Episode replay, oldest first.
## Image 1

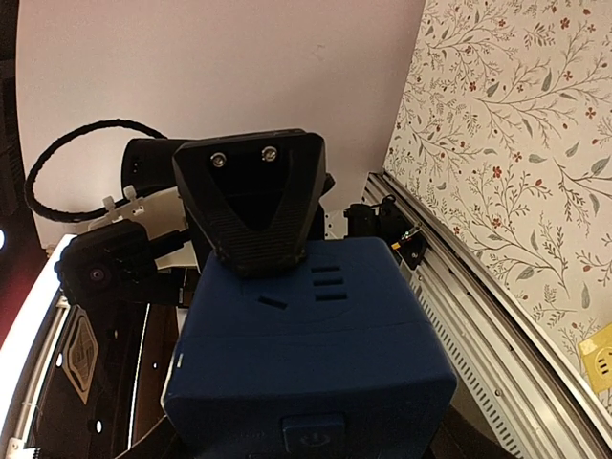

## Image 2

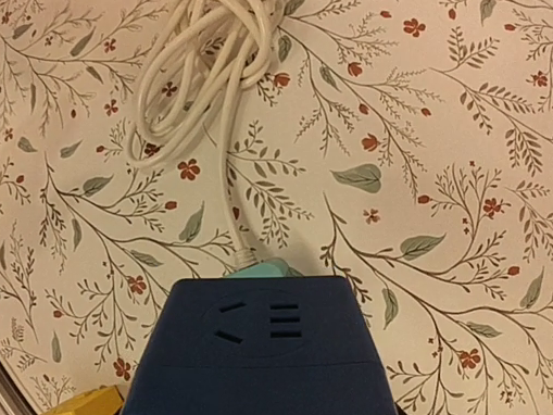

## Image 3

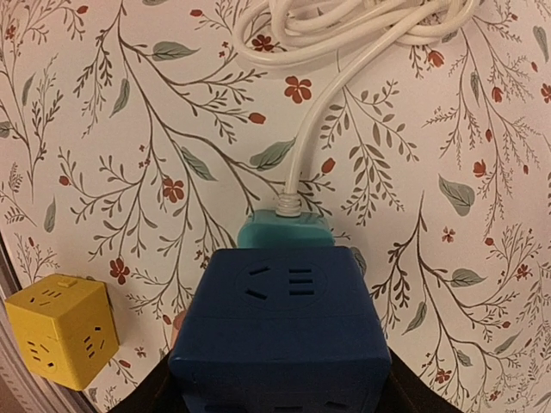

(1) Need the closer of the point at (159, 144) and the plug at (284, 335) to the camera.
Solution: plug at (284, 335)
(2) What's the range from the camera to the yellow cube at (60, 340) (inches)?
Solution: 5.1
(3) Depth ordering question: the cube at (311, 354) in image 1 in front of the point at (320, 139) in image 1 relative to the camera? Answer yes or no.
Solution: yes
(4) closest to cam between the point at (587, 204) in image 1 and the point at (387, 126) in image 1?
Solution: point at (587, 204) in image 1
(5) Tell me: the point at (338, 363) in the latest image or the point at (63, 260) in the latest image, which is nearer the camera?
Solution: point at (338, 363) in the latest image
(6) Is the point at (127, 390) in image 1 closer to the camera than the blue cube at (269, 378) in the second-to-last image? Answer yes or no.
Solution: no
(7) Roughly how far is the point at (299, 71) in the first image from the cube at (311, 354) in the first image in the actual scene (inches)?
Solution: 28.4
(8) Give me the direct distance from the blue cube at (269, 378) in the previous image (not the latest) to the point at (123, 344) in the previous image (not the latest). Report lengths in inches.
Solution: 9.3
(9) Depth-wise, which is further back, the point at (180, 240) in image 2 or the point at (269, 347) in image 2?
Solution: point at (180, 240) in image 2
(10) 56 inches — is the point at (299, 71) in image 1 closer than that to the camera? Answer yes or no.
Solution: yes
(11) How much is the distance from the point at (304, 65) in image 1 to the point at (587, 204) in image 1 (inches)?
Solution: 24.1
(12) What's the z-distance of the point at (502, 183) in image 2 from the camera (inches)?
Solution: 9.0
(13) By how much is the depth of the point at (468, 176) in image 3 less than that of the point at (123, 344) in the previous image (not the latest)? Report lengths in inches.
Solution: 3.9
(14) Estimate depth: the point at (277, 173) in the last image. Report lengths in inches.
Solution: 6.6
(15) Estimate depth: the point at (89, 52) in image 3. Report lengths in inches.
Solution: 6.3
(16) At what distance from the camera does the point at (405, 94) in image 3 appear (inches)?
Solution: 6.2
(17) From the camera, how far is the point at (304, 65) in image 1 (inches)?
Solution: 26.5
